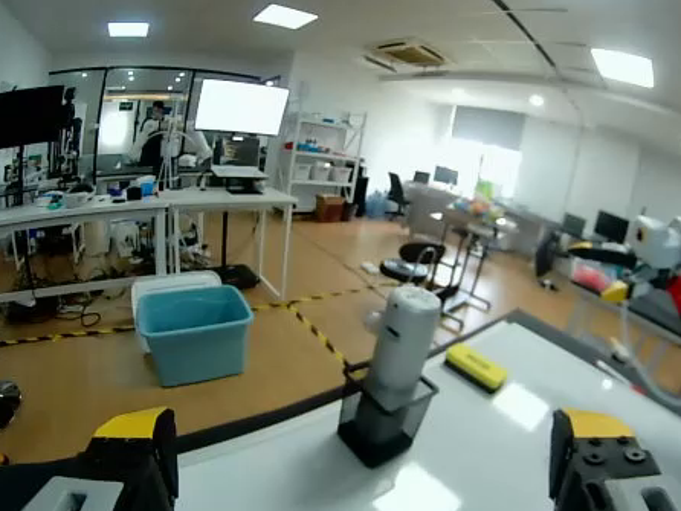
[request] Figure out whether the spot at pixel column 370, row 354 or the probe at pixel column 399, row 347 is nearer the camera.
[reply] The probe at pixel column 399, row 347.
[request] Figure out whether the spot at pixel column 460, row 293 or the spot at pixel column 469, row 144 is nearer the camera.
[reply] The spot at pixel column 460, row 293.
[request] Figure out whether the spot at pixel column 443, row 218 or the spot at pixel column 358, row 252 is nearer the camera.
[reply] The spot at pixel column 443, row 218.
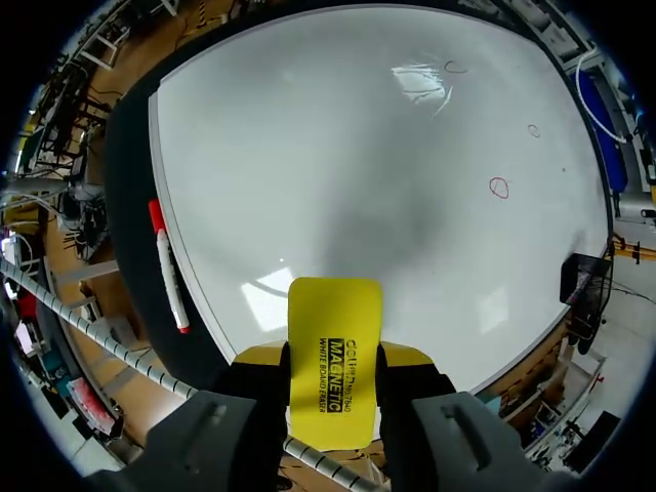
[request] Figure out whether the eraser at pixel column 334, row 360 or the board at pixel column 338, row 145 is nearer the camera.
[reply] The eraser.
[request] Figure out whether the spot at pixel column 217, row 113 or the spot at pixel column 380, row 382 is nearer the camera.
[reply] The spot at pixel column 380, row 382.
[request] Figure out whether the spot at pixel column 353, row 303 or the marker at pixel column 167, row 269 is nearer the camera.
[reply] The spot at pixel column 353, row 303.
